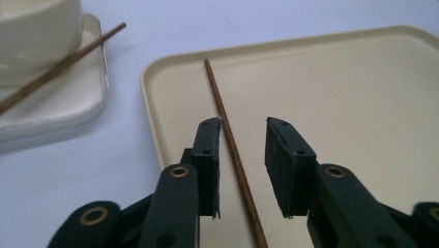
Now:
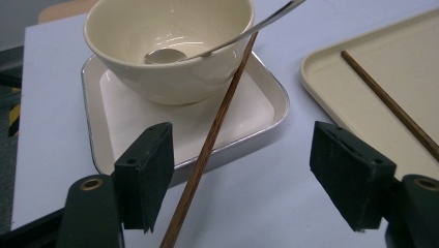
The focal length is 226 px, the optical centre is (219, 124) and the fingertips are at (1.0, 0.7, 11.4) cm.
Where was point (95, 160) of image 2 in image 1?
out of view
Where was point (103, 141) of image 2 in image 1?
out of view
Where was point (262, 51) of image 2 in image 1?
[128, 50]
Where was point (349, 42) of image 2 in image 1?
[214, 52]
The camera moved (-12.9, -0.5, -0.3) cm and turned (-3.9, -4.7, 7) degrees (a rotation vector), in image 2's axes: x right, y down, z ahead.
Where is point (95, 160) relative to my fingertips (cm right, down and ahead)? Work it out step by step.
Match in image 1: out of view, so can't triangulate
Depth by eye ~ 15.0 cm
Right of the camera = (x - centre x) * depth / focal length = (95 - 219) * 15.0 / 226 = -8.2 cm
Down from the camera = (y - centre y) * depth / focal length = (160 - 124) * 15.0 / 226 = 2.4 cm
Offset = (right, down, depth) - fingertips = (-8.2, 2.4, 15.0) - (1.0, 0.7, 11.4) = (-9.2, 1.7, 3.6) cm
Between the fingers? no
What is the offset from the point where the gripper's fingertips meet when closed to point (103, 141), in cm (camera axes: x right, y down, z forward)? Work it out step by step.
Match in image 1: out of view, so can't triangulate
Depth by eye ~ 17.1 cm
Right of the camera = (x - centre x) * depth / focal length = (103 - 219) * 17.1 / 226 = -8.8 cm
Down from the camera = (y - centre y) * depth / focal length = (141 - 124) * 17.1 / 226 = 1.3 cm
Offset = (right, down, depth) - fingertips = (-8.8, 1.3, 17.1) - (1.0, 0.7, 11.4) = (-9.8, 0.6, 5.7) cm
Between the fingers? no
